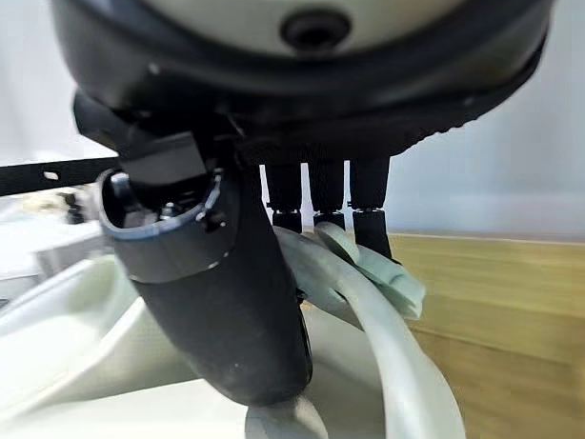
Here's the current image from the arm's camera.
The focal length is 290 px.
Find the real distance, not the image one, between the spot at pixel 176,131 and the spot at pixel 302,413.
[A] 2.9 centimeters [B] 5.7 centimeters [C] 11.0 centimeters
[C] 11.0 centimeters
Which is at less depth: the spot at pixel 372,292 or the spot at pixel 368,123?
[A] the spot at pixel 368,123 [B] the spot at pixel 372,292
[A] the spot at pixel 368,123
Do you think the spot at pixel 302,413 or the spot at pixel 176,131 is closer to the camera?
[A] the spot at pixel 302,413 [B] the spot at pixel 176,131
[B] the spot at pixel 176,131
